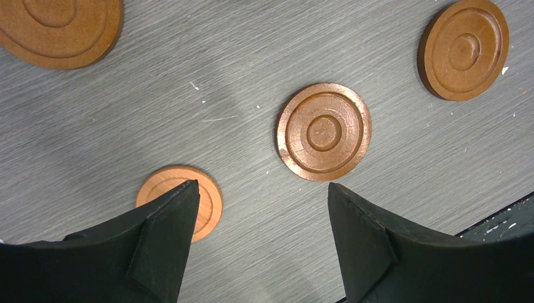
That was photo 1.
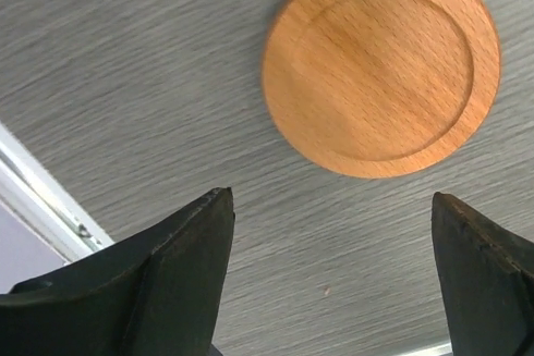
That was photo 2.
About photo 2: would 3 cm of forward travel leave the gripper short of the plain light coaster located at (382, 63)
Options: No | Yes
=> Yes
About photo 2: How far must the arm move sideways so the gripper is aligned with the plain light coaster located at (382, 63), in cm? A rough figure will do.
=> 2 cm right.
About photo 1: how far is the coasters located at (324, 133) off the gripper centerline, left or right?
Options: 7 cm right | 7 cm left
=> 7 cm right
